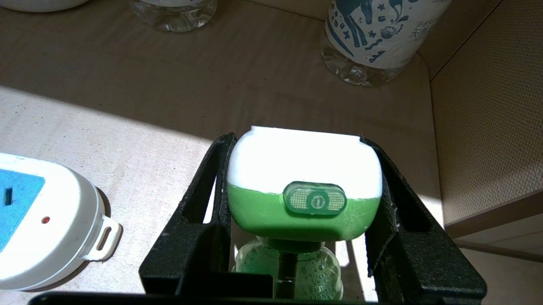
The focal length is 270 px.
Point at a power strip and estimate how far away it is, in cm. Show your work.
Location: (40, 224)
Endpoints: (61, 164), (61, 279)
Span in pixels = 279 - 164 = 115 px
Real span ≈ 5.0 cm
Depth = focal length * real span / span in pixels = 270 * 5.0 / 115 = 11.7 cm
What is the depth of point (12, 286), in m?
0.106
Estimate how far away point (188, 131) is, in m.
0.171
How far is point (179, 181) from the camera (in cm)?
15.5
